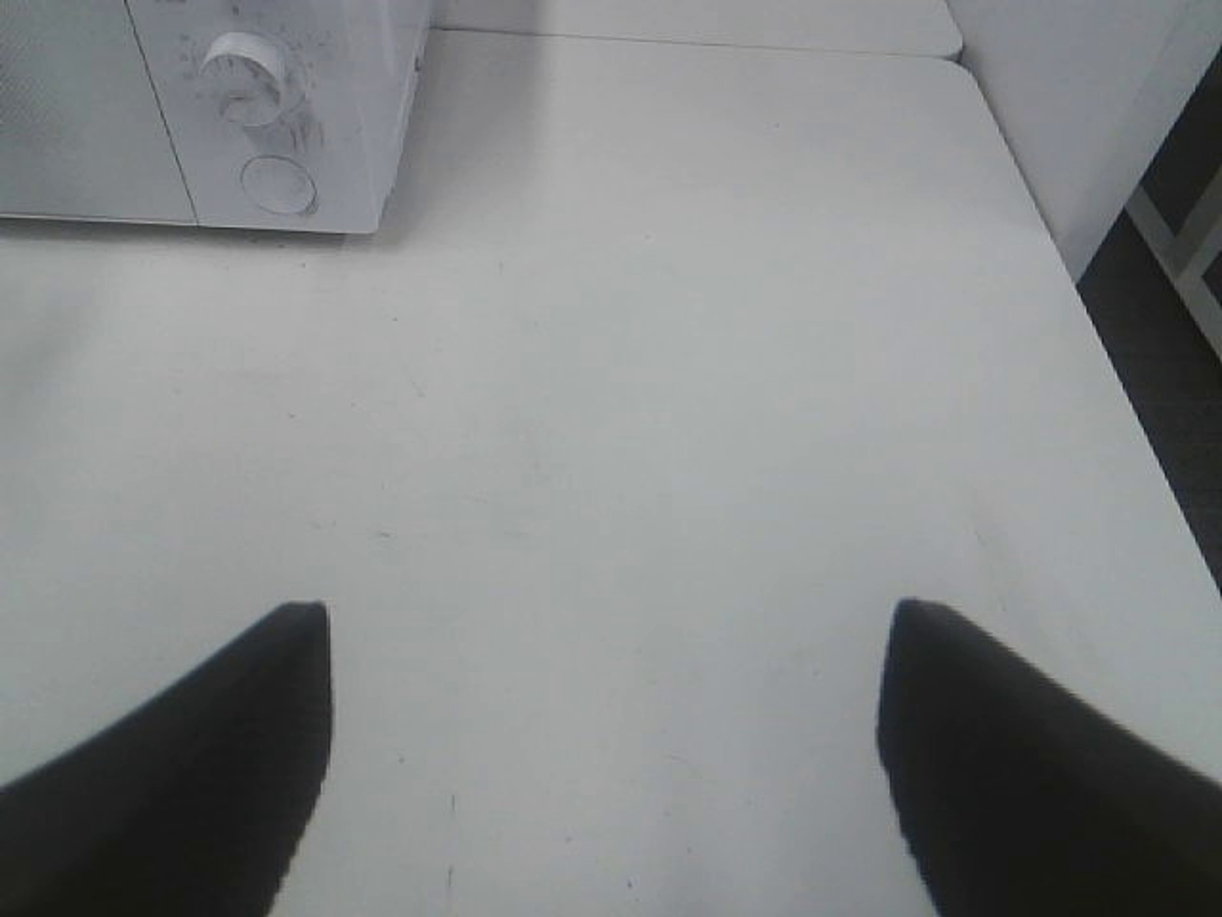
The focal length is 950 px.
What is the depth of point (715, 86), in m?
0.654
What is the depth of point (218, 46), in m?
0.416
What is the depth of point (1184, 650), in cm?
40.4
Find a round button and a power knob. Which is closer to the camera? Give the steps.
Round button: at (277, 182), depth: about 48.1 cm
Power knob: at (243, 67), depth: about 41.5 cm
Comparison: 41.5 < 48.1
Closer to the camera: power knob
